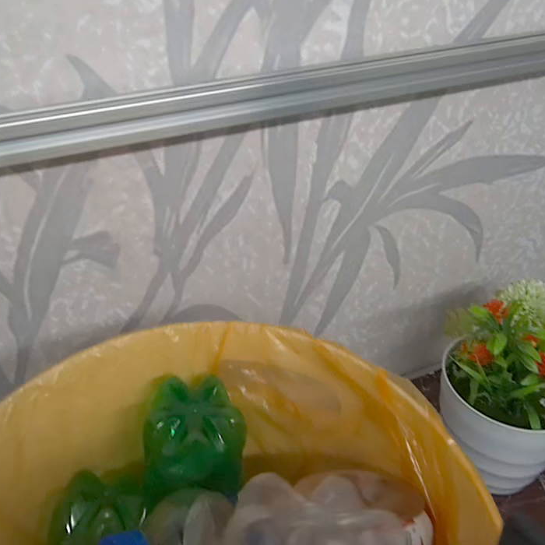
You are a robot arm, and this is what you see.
Measured from the camera, the farther of the green bottle at (193, 423) and the white flower pot at (510, 452) is the white flower pot.
The distance from the camera to the bin at (333, 413) is 0.317 m.
The green bottle at (193, 423) has a width of 0.062 m.
